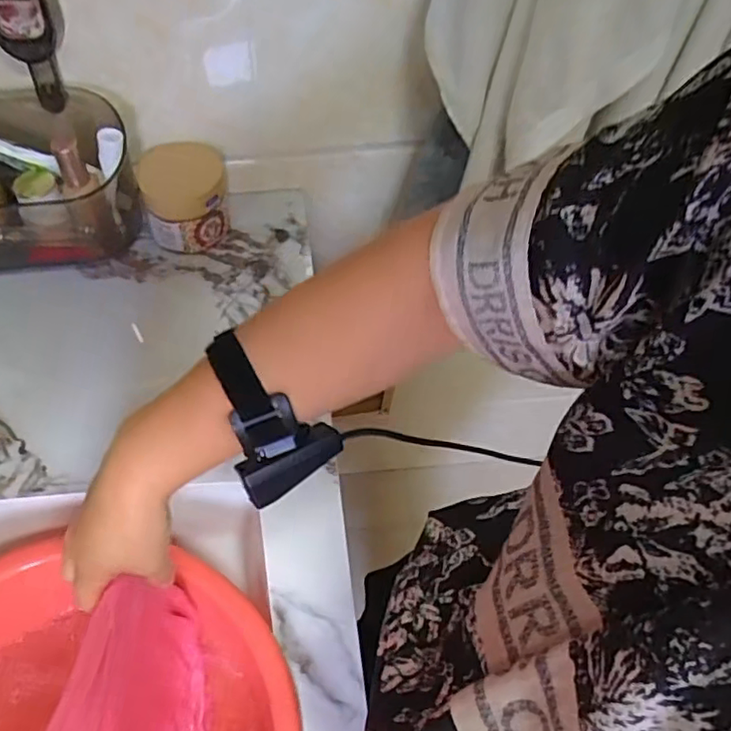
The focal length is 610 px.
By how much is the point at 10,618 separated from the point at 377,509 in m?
1.025

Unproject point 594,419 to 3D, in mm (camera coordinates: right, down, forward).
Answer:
(99, 27, 288)

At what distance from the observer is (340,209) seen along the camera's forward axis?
842 millimetres

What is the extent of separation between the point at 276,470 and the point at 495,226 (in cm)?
19.0

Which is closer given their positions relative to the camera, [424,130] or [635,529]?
[635,529]

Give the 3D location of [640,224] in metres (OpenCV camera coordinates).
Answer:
(0.101, -0.050, 0.261)

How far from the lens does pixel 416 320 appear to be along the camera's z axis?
0.359m

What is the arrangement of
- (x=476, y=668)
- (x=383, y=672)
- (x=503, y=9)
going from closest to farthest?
(x=476, y=668) → (x=383, y=672) → (x=503, y=9)

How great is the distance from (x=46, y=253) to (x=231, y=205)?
230 mm

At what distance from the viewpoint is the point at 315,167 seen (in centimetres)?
80.4

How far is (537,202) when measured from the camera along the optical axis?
0.292 meters

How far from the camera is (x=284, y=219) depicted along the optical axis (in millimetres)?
800

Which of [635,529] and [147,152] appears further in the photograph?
[147,152]

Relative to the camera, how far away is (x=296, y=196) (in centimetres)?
81.8

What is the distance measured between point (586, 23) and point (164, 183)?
42.4 cm

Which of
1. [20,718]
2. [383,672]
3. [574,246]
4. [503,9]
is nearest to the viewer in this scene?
[574,246]

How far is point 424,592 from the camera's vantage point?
41.0 centimetres

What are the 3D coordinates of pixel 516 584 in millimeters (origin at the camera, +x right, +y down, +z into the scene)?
(74, 111, 306)

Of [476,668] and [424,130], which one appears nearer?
[476,668]

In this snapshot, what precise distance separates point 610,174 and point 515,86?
1.374 feet

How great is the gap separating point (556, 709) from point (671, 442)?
0.117 metres

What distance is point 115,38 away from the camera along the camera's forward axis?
2.188ft

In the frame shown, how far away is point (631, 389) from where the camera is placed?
266 millimetres
